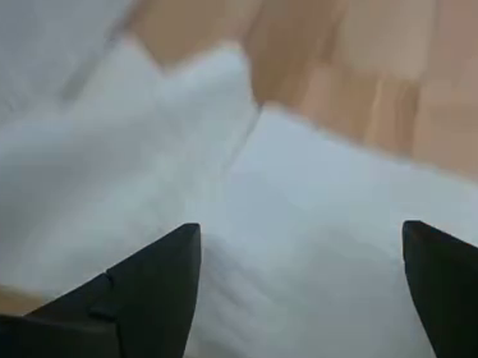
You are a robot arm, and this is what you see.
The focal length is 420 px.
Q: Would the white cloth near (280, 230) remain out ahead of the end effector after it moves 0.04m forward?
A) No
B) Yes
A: A) No
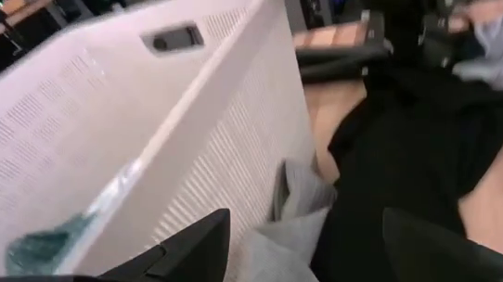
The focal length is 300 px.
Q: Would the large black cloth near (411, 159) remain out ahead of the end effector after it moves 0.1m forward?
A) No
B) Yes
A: B) Yes
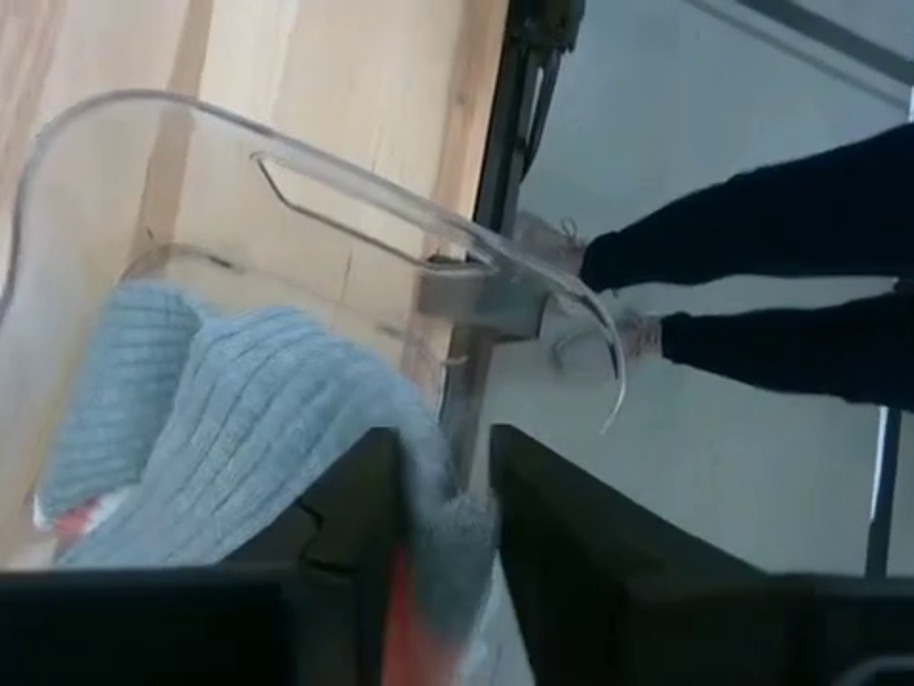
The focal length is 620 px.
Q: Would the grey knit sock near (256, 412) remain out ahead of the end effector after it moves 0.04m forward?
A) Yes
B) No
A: B) No
